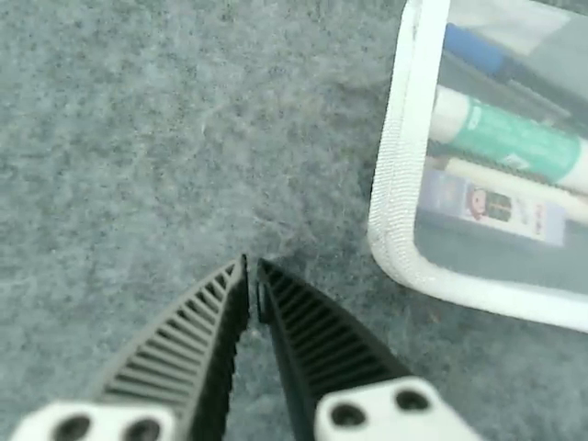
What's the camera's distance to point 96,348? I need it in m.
0.144 m.
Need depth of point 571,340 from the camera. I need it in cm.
I'd say 16.0 cm.
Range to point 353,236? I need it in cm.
Approximately 16.0 cm.
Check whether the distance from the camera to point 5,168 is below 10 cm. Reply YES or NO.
NO
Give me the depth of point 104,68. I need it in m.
Around 0.163 m.
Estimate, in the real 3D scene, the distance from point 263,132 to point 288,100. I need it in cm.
1.7 cm or so.
